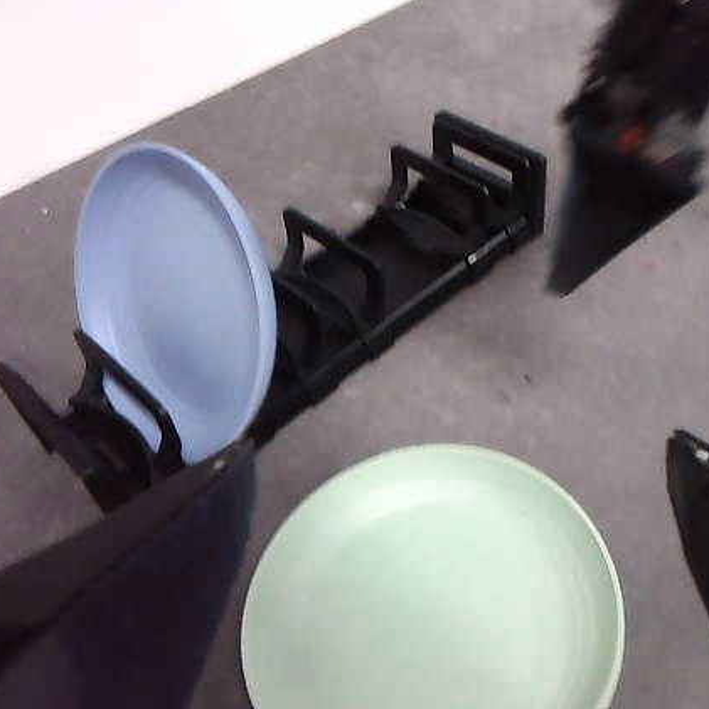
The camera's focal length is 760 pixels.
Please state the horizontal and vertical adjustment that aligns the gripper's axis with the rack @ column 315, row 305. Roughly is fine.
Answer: To center the rack @ column 315, row 305 on the tool axis, the gripper moves 10 cm to the left and 10 cm down.
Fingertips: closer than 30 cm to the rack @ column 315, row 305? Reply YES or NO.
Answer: NO
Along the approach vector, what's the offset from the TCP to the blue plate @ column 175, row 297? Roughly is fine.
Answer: Something like 35 cm.
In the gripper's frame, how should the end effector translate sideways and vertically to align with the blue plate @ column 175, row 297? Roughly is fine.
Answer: You'd move 19 cm to the left and 10 cm down.
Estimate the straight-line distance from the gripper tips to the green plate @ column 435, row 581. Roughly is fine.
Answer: roughly 33 cm
